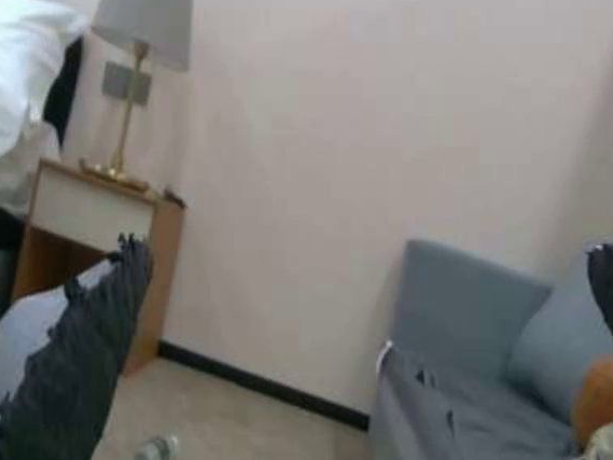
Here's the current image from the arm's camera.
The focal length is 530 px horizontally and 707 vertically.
i need the depth for the spot at pixel column 318, row 339
Roughly is fine. Use a full sentence.
The spot at pixel column 318, row 339 sits 199 centimetres from the camera.

i need the depth for the spot at pixel column 335, row 227
Roughly is fine. Use a full sentence.
The spot at pixel column 335, row 227 sits 200 centimetres from the camera.

i need the depth for the spot at pixel column 138, row 260
Roughly is fine. Use a full sentence.
The spot at pixel column 138, row 260 sits 11 centimetres from the camera.

i need the depth for the spot at pixel column 556, row 305
Roughly is fine. Use a full sentence.
The spot at pixel column 556, row 305 sits 157 centimetres from the camera.

i need the depth for the spot at pixel column 570, row 26
Roughly is fine. Use a full sentence.
The spot at pixel column 570, row 26 sits 199 centimetres from the camera.

i need the depth for the spot at pixel column 455, row 99
Roughly is fine. Use a full sentence.
The spot at pixel column 455, row 99 sits 199 centimetres from the camera.

What's the distance to the spot at pixel column 245, row 73 from the camera position? Roughly is fine. Use a full sentence.
Along the camera's viewing axis, the spot at pixel column 245, row 73 is 204 centimetres out.

